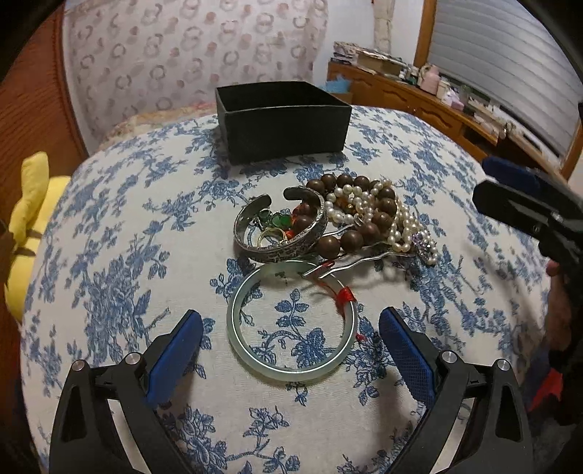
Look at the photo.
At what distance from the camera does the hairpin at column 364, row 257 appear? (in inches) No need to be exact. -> The hairpin at column 364, row 257 sits about 6 in away.
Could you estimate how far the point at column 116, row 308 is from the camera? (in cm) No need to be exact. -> About 11 cm from the camera.
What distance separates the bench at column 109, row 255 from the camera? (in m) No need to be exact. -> Somewhere near 0.14 m.
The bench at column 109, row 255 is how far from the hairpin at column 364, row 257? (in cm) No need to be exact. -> Looks like 19 cm.
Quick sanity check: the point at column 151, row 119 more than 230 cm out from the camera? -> No
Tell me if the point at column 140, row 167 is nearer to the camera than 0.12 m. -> No
